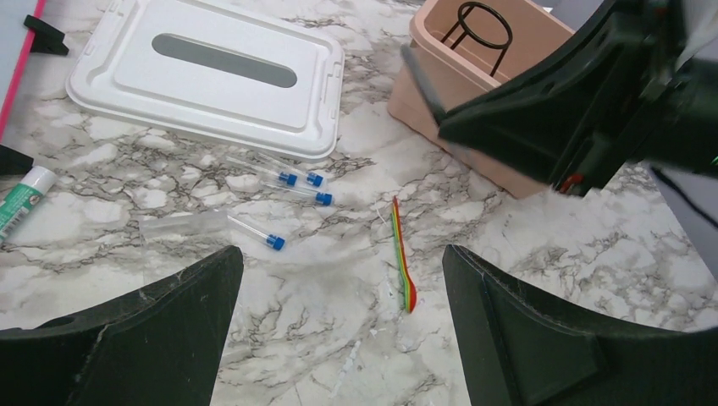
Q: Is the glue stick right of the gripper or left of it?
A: left
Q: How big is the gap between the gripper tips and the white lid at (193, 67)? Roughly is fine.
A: approximately 388 millimetres
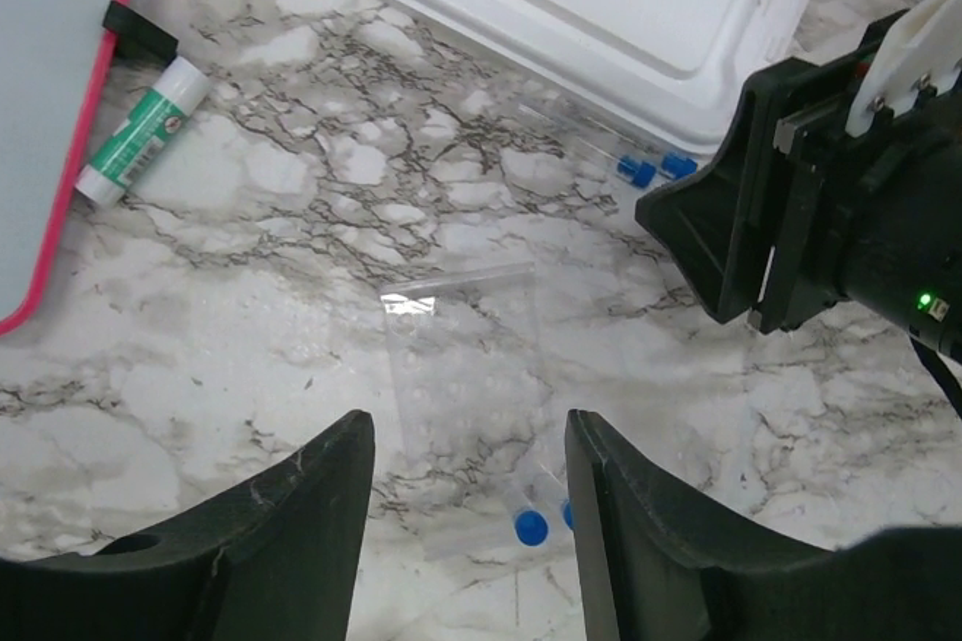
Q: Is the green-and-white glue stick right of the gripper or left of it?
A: left
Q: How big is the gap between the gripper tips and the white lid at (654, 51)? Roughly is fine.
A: approximately 270 millimetres
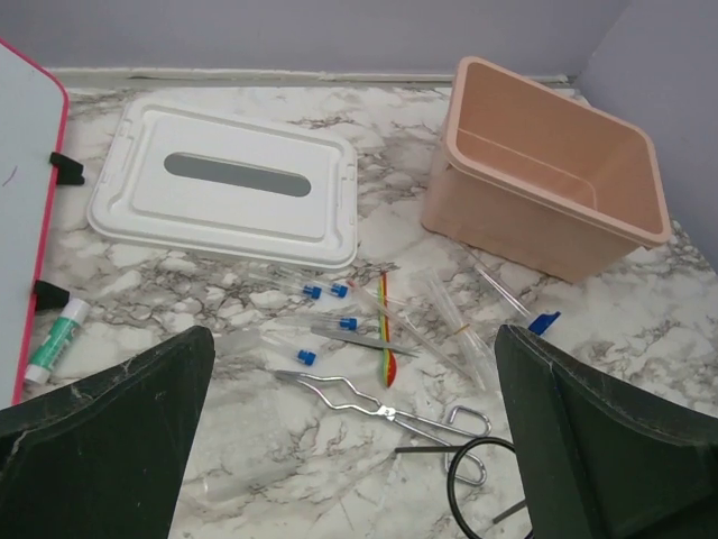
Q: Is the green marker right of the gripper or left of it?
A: left
